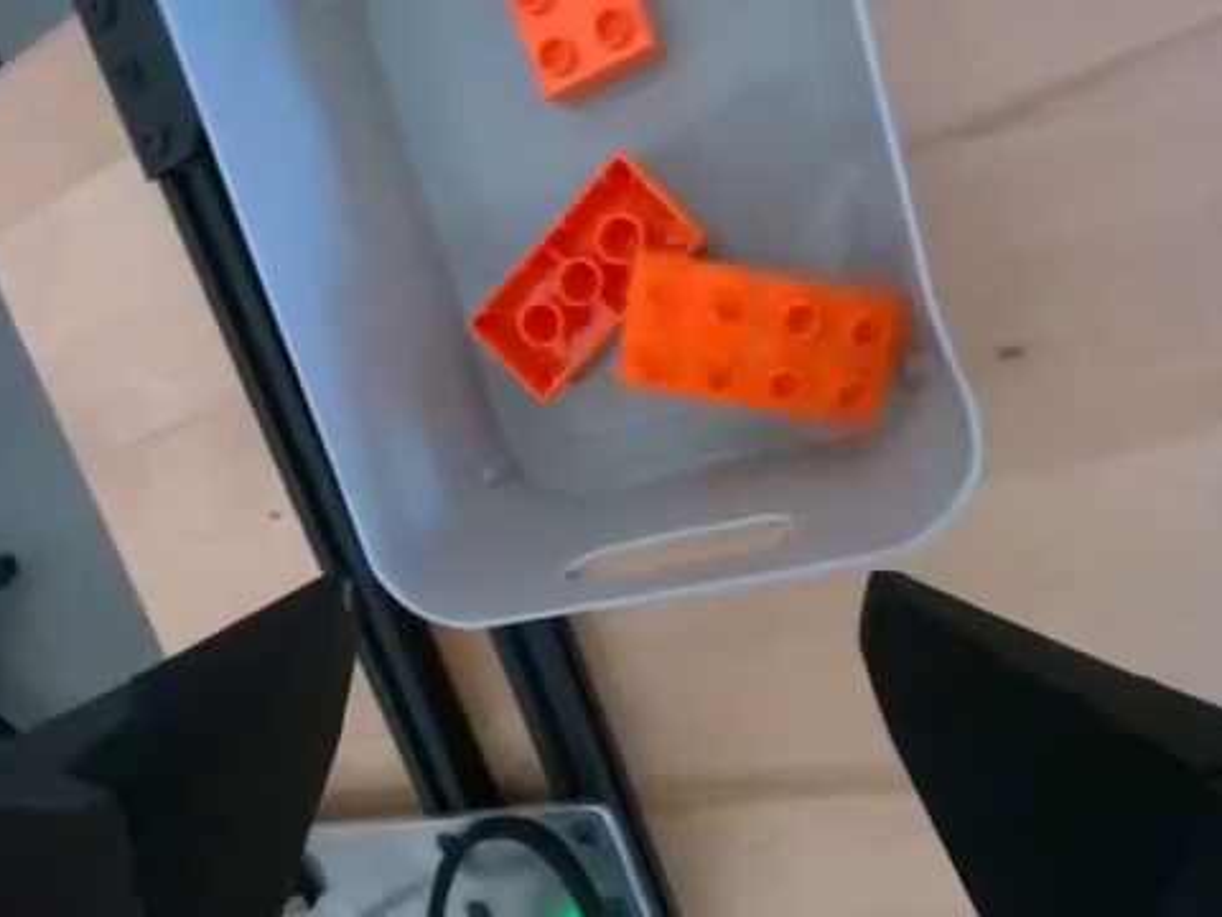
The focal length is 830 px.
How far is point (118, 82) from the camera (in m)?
0.248
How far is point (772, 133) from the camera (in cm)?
21.6
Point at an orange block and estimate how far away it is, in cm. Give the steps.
Pixel: (757, 340)
Endpoints: (627, 318), (894, 362)
Span in pixels = √((894 − 627)² + (362 − 318)²) = 271 px
True span ≈ 6.5 cm
Depth = focal length × true span ÷ span in pixels = 830 × 6.5 ÷ 271 = 19.9 cm
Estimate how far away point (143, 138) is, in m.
0.249
